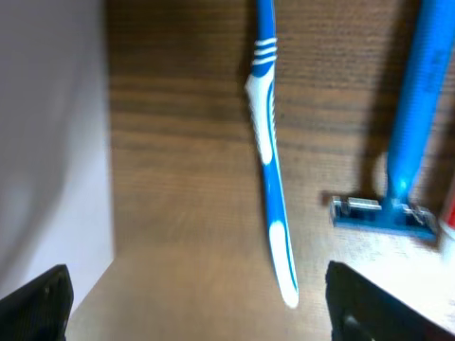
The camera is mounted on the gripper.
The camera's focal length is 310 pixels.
**what sideways move puts the gripper in line with the blue razor @ (392, 217)?**
Right 92 millimeters.

**how far till the fingertips are even with the blue razor @ (392, 217)**
46 millimeters.

**Work out how far left or right the toothbrush @ (260, 84) is from the claw.**
Right 30 millimeters.

